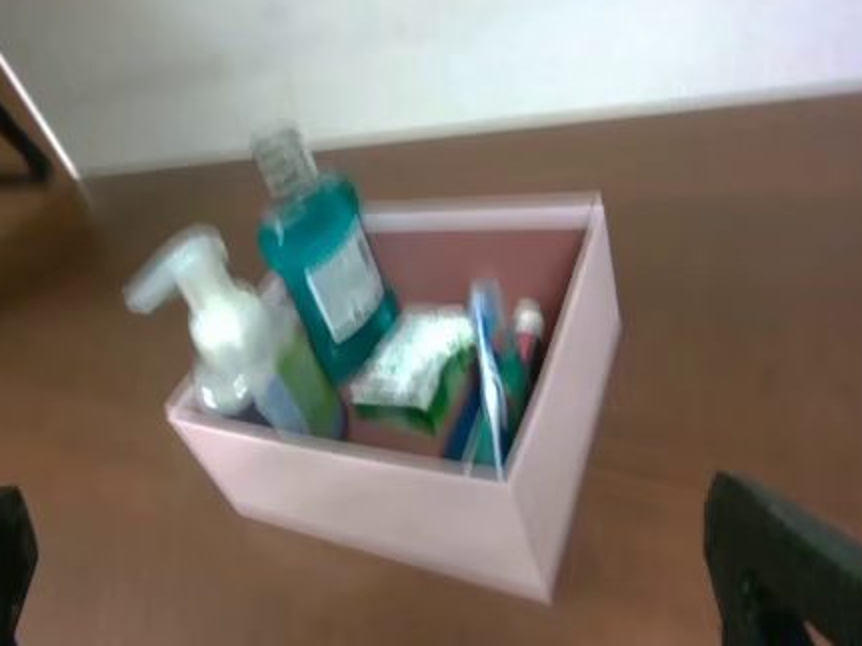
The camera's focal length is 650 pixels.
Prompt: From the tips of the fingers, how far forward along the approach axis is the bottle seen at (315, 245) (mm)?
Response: Approximately 303 mm.

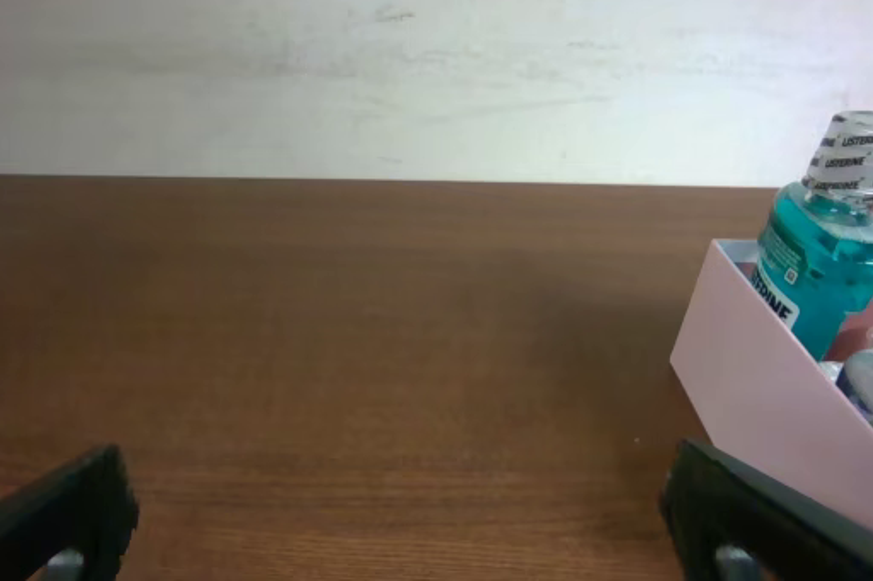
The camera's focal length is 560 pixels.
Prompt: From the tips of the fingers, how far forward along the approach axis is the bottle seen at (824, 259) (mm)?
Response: Approximately 147 mm.

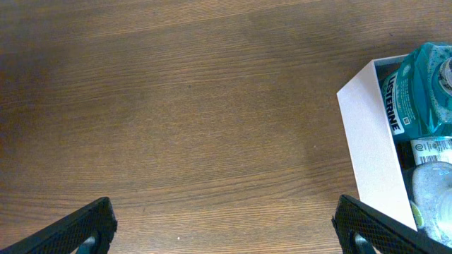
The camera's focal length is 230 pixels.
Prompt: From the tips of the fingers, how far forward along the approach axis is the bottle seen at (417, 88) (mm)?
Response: Approximately 105 mm.

